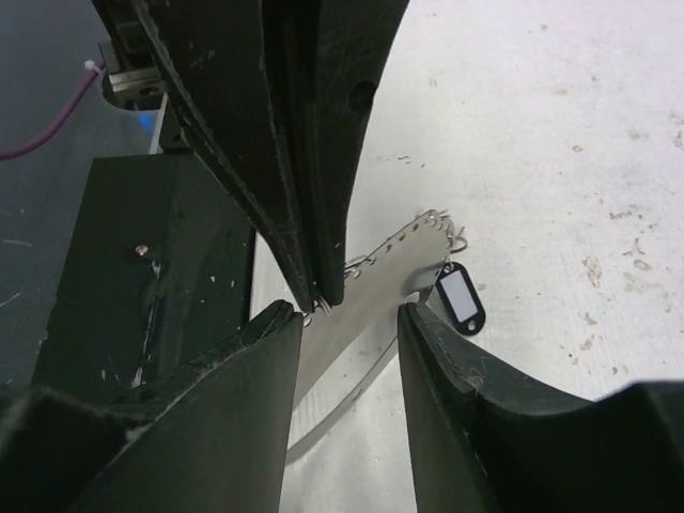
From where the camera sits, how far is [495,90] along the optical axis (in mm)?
376

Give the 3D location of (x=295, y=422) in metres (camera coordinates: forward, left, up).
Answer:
(0.273, 0.027, -0.097)

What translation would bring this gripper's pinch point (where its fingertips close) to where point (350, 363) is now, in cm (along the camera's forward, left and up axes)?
(13.6, -0.3, -4.8)

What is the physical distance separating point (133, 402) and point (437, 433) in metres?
0.050

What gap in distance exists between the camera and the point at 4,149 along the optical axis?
0.392m

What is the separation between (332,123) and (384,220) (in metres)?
0.213

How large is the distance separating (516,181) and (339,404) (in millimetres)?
202

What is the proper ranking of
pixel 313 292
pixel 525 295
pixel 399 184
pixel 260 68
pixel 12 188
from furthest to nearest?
pixel 12 188 → pixel 399 184 → pixel 525 295 → pixel 313 292 → pixel 260 68

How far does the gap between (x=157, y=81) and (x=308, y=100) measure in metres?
0.067

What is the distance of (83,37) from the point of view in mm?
450

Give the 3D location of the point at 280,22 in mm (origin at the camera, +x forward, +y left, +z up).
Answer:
(98, 13, 49)

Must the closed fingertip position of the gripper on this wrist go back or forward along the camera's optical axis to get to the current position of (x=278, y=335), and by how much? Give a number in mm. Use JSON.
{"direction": "back", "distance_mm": 36}

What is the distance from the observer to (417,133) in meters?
0.363

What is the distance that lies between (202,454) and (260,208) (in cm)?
7.9

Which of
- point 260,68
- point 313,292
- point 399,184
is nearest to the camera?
point 260,68

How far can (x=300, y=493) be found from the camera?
25.6 cm

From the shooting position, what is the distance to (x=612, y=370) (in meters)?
0.269

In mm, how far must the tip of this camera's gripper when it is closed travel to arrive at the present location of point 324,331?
34

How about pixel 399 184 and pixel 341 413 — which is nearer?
pixel 341 413

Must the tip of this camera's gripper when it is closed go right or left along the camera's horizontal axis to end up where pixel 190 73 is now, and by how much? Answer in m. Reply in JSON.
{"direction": "left", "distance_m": 0.032}

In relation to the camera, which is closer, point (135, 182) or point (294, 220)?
point (294, 220)

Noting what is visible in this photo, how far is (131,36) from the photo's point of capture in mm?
132

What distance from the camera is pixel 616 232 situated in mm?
309

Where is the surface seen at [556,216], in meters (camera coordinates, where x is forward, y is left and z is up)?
(0.318, -0.150, 0.028)

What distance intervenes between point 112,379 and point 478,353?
0.875ft

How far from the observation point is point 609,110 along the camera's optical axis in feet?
1.169
